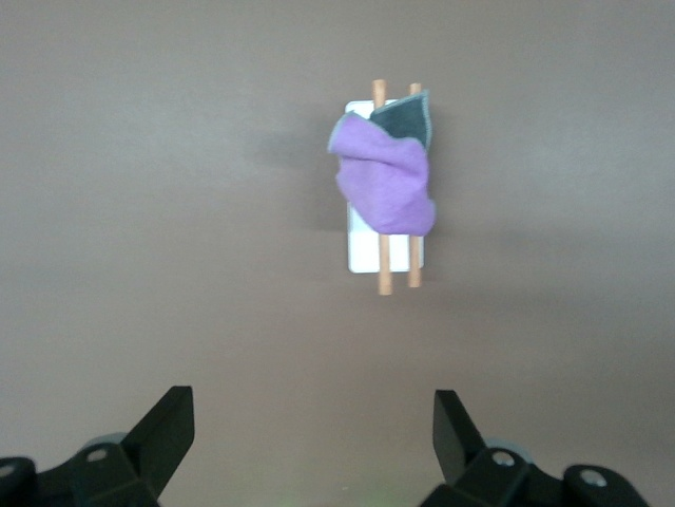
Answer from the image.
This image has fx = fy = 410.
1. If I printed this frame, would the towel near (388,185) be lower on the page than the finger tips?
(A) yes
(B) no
B
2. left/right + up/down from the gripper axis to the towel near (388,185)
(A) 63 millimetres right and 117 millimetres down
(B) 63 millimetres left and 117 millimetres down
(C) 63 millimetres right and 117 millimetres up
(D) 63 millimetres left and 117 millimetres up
C
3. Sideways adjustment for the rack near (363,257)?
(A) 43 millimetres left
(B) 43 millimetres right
B
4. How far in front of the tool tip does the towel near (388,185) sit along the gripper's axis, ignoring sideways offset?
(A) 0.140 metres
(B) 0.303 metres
B
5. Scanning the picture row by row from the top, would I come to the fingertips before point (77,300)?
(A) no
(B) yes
A
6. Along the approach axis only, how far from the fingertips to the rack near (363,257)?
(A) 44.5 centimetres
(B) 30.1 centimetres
A
